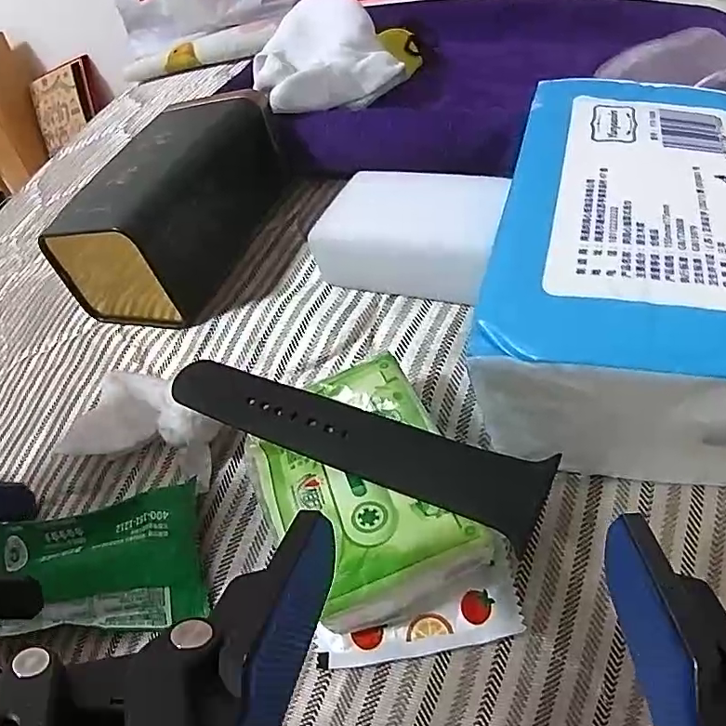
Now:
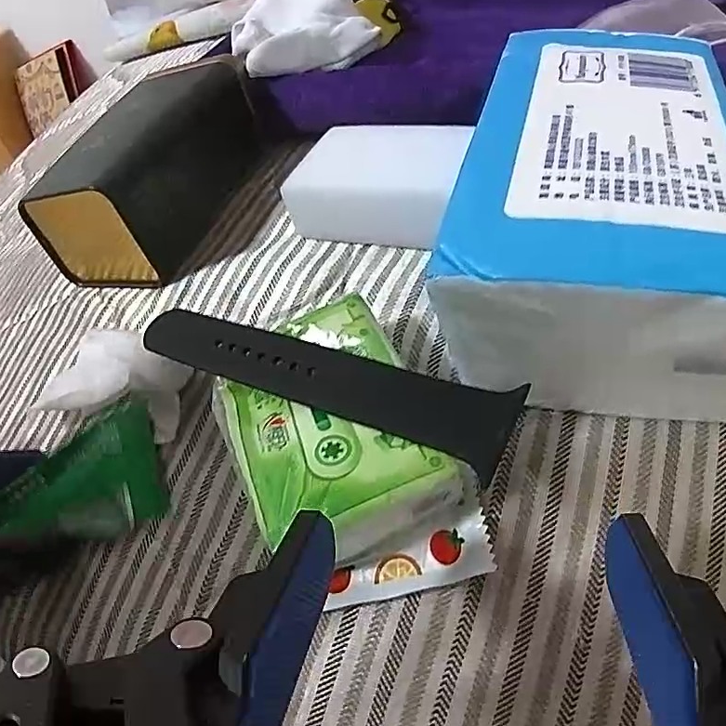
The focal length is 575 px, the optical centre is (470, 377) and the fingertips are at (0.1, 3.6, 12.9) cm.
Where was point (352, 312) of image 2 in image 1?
[385, 374]
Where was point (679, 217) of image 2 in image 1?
[713, 297]
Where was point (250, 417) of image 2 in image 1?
[284, 477]
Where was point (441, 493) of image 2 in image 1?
[474, 558]
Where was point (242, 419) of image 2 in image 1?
[275, 479]
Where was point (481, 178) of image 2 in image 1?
[518, 247]
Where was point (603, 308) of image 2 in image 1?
[638, 389]
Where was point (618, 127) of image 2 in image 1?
[652, 195]
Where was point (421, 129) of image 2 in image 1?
[450, 179]
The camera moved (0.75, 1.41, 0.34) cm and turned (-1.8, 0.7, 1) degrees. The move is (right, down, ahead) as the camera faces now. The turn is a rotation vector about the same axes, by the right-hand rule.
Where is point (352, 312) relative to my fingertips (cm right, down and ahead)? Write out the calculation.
Same point in image 1: (385, 374)
Lens distortion: small
Without the rotation = (385, 374) rotated by (1.8, -0.7, -1) degrees = (378, 357)
Shift in y = 357 − 312 = 45 px
Pixels from centre = 357 − 377 = -20 px
Depth = (focal length × move down − pixels from centre × move ahead) / shift = (575 × 1.41 − (-20) × 0.34) / 45 = (810.75 − (-6.8)) / 45 = 817.55 / 45 = 18.2 cm
Right of the camera = (x − centre x) × depth / focal length = (352 − 470) × 18.2 / 575 = -3.7 cm
Down from the camera = (y − centre y) × depth / focal length = (312 − 377) × 18.2 / 575 = -2.1 cm
From the fingertips = (right, down, depth) − fingertips = (-3.7, -2.1, 18.2) − (0.1, 3.6, 12.9) = (-3.8, -5.7, 5.3) cm
Between the fingers? no
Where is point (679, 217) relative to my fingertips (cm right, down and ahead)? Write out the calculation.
Same point in image 1: (713, 297)
Lens distortion: too large to triangulate
Estimated depth ≈ 13.1 cm
Right of the camera ≈ 5.1 cm
Down from the camera ≈ -3.9 cm
From the fingertips = (right, down, depth) − fingertips = (5.1, -3.9, 13.1) − (0.1, 3.6, 12.9) = (5.0, -7.5, 0.2) cm
Between the fingers? no
